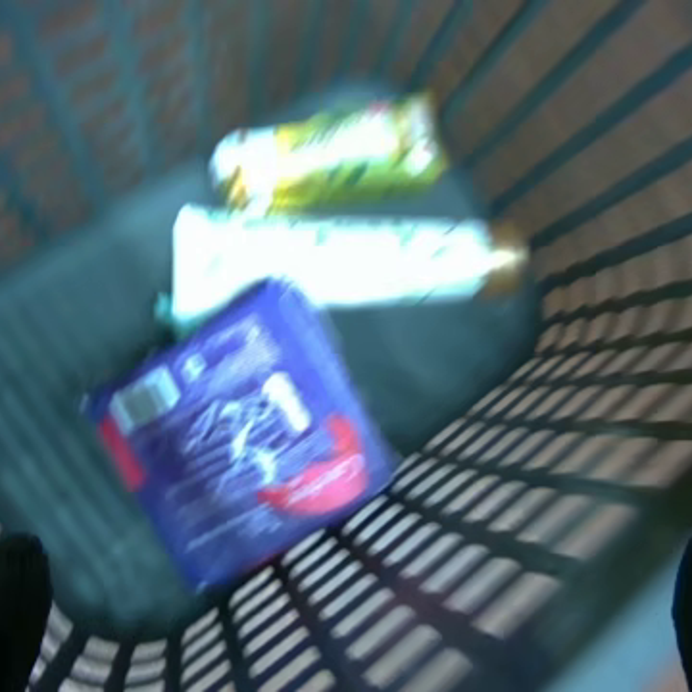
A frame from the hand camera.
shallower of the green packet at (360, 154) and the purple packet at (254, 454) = the purple packet
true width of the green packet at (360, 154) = 6 centimeters
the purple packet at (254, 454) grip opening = 12 centimeters
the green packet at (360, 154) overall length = 14 centimeters
